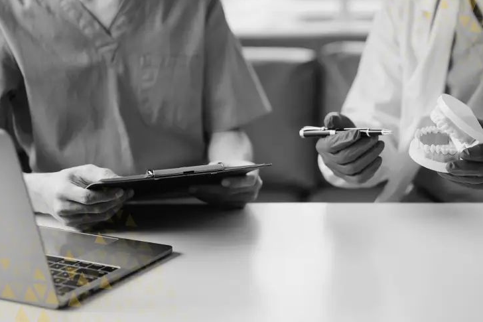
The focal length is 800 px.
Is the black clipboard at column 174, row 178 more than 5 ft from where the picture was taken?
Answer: No.
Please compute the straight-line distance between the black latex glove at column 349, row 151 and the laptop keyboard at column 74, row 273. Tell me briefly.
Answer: I get 1.8 ft.
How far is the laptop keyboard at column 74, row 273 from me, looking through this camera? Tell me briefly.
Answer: Somewhere near 3.2 ft.
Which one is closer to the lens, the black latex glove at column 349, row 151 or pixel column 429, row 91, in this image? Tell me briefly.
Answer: Going with the black latex glove at column 349, row 151.
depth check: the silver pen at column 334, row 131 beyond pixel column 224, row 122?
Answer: No.
